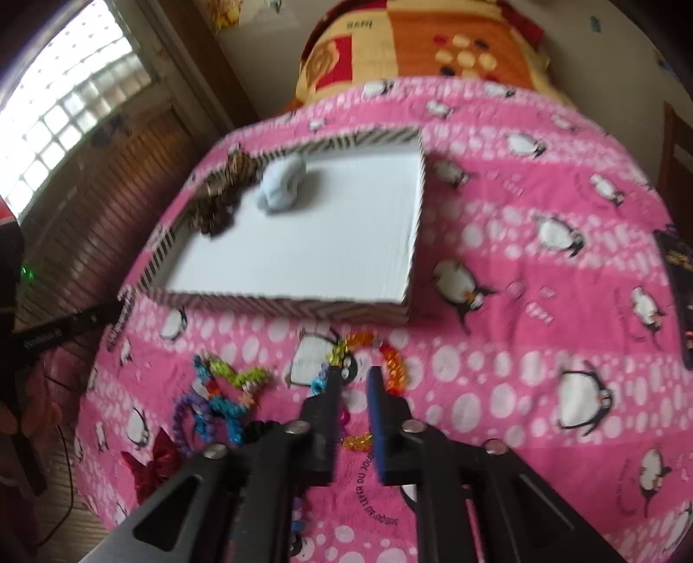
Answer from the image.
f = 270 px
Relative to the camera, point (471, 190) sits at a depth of twenty-two centimetres.
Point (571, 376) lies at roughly thirteen centimetres from the camera.
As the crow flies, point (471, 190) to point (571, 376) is nineteen centimetres.
